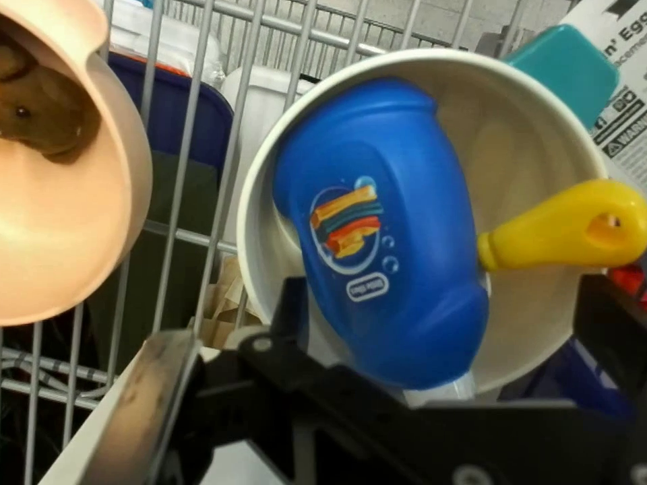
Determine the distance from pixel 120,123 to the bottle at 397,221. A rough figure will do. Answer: 100 millimeters
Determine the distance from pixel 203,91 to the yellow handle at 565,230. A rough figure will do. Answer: 502 millimeters
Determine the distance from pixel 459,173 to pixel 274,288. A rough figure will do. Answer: 85 millimeters
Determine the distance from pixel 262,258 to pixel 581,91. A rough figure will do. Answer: 124 millimeters
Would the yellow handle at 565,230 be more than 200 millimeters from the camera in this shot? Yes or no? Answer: No
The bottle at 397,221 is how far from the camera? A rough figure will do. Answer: 156 millimeters
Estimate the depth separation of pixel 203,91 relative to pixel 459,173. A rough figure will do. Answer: 407 millimeters
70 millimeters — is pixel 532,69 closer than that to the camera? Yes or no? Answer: No
